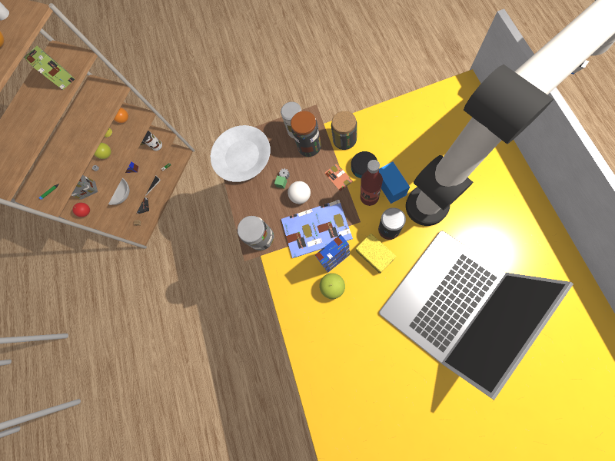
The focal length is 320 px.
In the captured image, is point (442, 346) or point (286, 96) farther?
point (286, 96)

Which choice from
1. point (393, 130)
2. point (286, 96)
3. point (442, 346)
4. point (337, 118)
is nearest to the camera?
point (442, 346)

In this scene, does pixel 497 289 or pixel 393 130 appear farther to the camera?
pixel 393 130

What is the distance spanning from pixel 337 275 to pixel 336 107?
1433 millimetres

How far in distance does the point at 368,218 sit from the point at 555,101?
560mm

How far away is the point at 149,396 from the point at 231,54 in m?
2.226

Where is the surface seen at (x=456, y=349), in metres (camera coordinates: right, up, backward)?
(0.400, -0.322, -0.864)

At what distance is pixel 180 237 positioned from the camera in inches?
77.19

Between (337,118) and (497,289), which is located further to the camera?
(337,118)

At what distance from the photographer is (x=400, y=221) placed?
2.883 feet

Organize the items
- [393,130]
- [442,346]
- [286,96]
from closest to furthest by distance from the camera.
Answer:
1. [442,346]
2. [393,130]
3. [286,96]

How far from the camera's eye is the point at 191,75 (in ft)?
7.419

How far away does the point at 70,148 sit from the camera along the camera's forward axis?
145.9 cm

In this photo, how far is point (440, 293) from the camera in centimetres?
92.2

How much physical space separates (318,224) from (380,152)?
32.0 cm

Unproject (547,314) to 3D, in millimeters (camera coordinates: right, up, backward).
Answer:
(533, -187, -713)

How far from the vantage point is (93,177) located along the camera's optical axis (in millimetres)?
1650

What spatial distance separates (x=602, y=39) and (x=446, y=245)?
55.2cm

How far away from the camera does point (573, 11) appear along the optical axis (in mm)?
1970

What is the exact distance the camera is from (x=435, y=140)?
1.053 metres

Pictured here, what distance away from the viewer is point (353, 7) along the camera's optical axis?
2.213 m

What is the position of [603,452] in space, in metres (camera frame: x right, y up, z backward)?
(0.726, -0.547, -0.789)

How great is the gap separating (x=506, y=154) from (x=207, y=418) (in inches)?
71.03
